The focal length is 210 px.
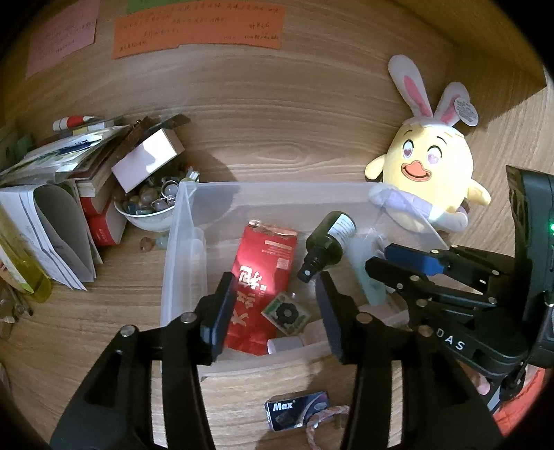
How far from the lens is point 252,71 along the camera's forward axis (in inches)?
8.34

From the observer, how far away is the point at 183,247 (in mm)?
161

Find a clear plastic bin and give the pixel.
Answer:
(180,242)

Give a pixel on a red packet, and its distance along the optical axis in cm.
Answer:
(263, 277), 19.5 cm

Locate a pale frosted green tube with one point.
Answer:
(363, 277)

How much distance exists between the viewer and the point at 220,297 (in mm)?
93

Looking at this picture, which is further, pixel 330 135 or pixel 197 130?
pixel 330 135

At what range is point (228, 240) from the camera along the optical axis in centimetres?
24.5

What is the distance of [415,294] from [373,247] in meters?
0.16

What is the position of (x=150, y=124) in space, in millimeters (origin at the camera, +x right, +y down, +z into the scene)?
(-138, -109, 185)

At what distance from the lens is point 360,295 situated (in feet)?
0.68

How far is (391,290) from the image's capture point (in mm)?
201

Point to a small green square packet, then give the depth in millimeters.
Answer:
(286, 313), 168 millimeters

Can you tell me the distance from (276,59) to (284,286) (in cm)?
26.3

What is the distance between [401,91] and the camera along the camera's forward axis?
246mm

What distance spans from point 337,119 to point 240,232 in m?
0.22

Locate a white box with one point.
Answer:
(148, 159)

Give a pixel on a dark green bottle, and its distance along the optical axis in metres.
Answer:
[328, 242], 0.206 metres

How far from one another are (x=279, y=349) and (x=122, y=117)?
31.1 centimetres

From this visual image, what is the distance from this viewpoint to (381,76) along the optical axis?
0.789 feet

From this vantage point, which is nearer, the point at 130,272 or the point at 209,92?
the point at 130,272

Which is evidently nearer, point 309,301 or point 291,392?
point 291,392

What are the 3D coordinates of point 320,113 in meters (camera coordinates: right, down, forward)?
(0.063, -0.158, 0.272)
